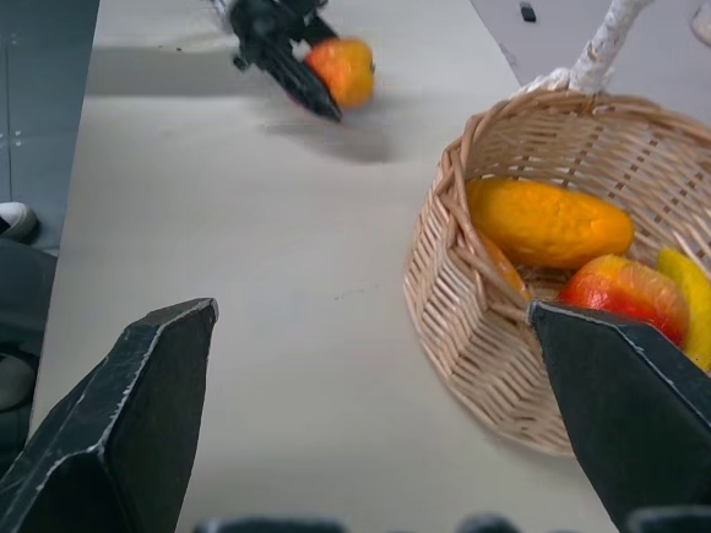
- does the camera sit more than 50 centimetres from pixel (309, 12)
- No.
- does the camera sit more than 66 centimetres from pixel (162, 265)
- No.
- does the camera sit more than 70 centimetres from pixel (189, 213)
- No.
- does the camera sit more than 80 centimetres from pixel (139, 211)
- No.
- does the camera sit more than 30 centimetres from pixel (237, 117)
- Yes.
